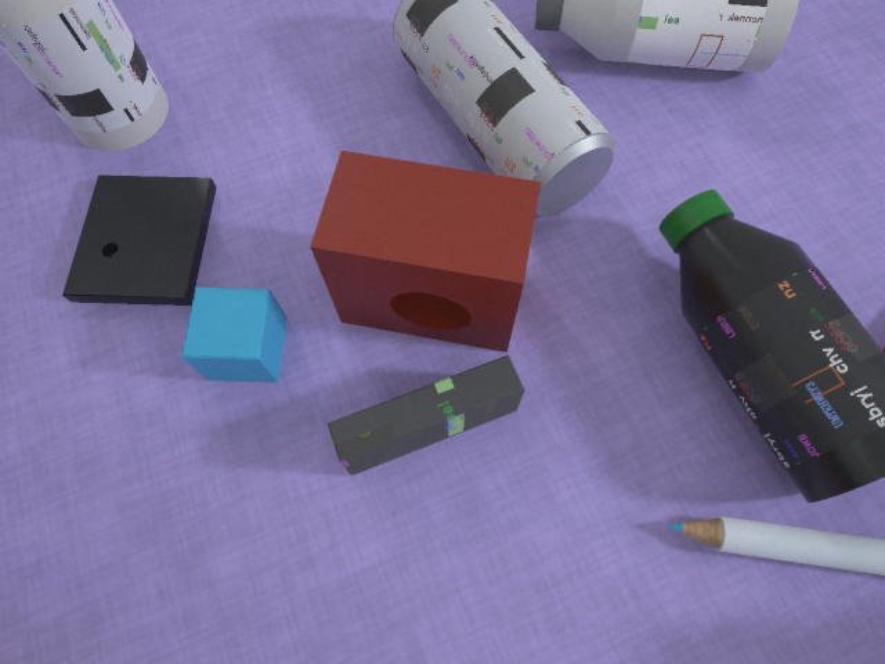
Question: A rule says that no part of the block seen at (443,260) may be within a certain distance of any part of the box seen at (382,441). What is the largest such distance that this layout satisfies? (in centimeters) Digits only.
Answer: 1.4

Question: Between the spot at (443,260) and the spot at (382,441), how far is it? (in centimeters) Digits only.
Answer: 7.4

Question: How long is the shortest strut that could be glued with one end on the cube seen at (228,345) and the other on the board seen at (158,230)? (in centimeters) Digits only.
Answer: 1.6

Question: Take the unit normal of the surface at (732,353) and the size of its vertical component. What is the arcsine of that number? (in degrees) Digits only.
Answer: 15

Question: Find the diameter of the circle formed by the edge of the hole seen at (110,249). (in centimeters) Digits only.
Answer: 0.8

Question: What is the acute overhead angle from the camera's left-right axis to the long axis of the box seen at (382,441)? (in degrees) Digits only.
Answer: 22

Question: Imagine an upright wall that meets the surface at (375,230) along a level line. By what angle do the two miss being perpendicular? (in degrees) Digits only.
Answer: 0

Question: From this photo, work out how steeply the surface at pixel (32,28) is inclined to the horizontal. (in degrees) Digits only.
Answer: 89

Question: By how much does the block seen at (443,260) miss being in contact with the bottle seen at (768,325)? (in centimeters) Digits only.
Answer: 6.2

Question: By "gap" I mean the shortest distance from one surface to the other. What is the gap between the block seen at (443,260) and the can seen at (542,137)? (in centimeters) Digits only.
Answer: 2.0

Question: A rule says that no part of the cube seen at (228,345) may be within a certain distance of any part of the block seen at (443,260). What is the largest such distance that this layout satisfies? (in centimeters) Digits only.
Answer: 2.6

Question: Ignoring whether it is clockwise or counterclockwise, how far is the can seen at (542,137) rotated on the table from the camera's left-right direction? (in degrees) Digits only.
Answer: 59

